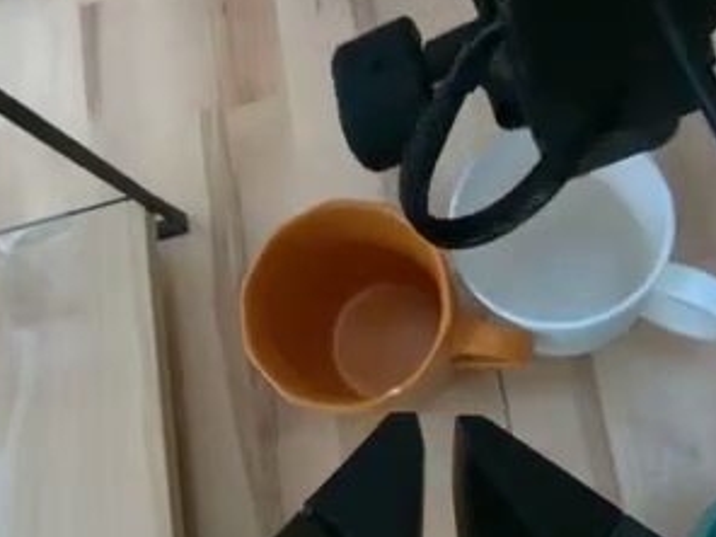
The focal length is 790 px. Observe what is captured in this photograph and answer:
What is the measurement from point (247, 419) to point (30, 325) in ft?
0.407

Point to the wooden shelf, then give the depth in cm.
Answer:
[20, 470], 38.8 cm

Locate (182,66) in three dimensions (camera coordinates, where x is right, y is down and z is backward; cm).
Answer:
(-10.6, -12.2, -48.3)

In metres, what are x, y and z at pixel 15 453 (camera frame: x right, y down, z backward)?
(-0.173, 0.094, -0.391)

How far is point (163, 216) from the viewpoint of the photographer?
0.428 m

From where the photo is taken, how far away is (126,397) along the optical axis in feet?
1.257

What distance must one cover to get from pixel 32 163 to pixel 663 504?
41.0 cm

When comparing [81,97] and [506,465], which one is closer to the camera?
[506,465]

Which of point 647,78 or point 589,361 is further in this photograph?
point 589,361

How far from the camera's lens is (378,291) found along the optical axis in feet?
1.307

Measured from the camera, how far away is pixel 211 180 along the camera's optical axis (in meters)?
0.457

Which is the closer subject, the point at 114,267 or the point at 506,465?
the point at 506,465

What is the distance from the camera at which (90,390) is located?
15.35 inches

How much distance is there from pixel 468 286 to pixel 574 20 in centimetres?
14.3

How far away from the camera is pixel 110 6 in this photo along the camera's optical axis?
51.1 centimetres

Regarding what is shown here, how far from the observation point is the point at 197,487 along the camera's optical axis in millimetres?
407

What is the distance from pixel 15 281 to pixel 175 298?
0.084m

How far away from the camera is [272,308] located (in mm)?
336
